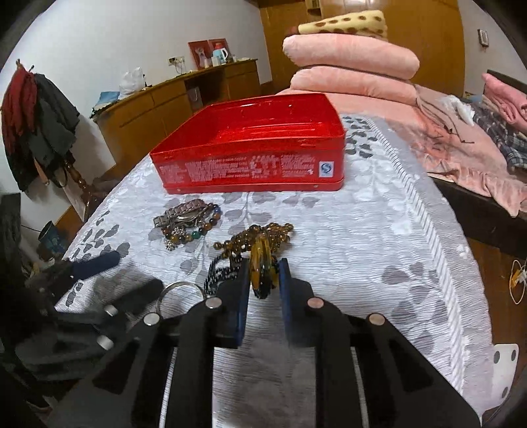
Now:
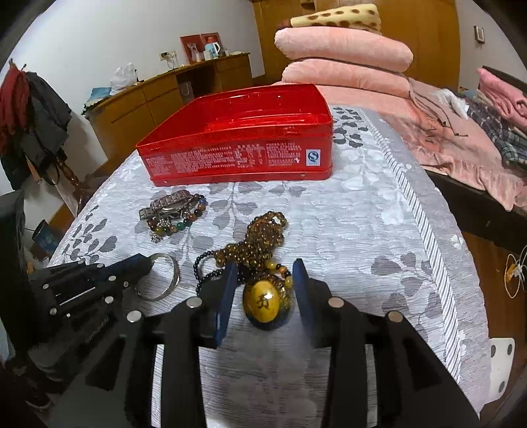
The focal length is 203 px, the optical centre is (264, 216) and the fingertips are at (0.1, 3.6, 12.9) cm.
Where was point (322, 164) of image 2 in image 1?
[334, 175]
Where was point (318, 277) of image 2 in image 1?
[331, 286]
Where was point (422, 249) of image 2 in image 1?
[429, 258]
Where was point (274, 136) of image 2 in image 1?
[288, 147]
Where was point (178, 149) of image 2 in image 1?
[193, 159]
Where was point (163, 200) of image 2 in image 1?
[178, 209]
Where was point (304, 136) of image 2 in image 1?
[318, 148]
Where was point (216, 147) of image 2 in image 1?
[230, 158]
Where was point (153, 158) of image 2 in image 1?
[167, 166]
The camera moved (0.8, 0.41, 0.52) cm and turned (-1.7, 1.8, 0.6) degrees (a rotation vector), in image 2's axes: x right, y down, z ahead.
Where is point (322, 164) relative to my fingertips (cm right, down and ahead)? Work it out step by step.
Same point in image 1: (334, 175)
Lens distortion: small
Corrected for the turn = (334, 175) rotated by (1.7, -1.8, -0.6) degrees = (327, 168)
Shift in x = 327 - 322 = 5 px, too small to triangulate
Depth by eye ≈ 20.3 cm
Right of the camera ≈ 6.1 cm
Down from the camera ≈ -5.5 cm
Offset = (right, down, depth) - fingertips = (6.1, -5.5, 20.3) - (0.1, 3.6, 12.9) = (6.0, -9.1, 7.4) cm
Between the fingers? no
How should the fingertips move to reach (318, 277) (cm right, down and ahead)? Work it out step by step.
Same point in image 1: (331, 286)
Lens distortion: small
Corrected for the turn = (331, 286) rotated by (1.7, -1.8, -0.6) degrees = (324, 278)
Shift in x = 324 - 318 = 6 px, too small to triangulate
Depth by eye ≈ 14.1 cm
Right of the camera ≈ 4.0 cm
Down from the camera ≈ 4.5 cm
Offset = (right, down, depth) - fingertips = (4.0, 4.5, 14.1) - (0.1, 3.6, 12.9) = (3.9, 0.9, 1.2) cm
Between the fingers? maybe
